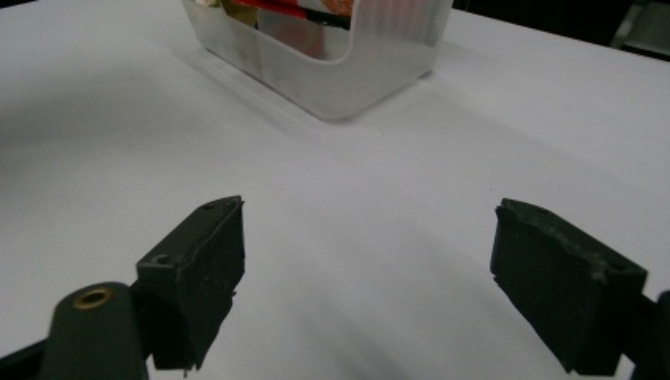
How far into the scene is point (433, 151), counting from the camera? 232 millimeters.
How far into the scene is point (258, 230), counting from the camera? 190 millimeters.
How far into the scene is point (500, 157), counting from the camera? 225 millimeters.
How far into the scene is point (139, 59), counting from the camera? 341 millimeters.
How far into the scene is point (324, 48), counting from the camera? 307 millimeters.
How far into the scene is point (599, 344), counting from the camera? 68 millimeters.
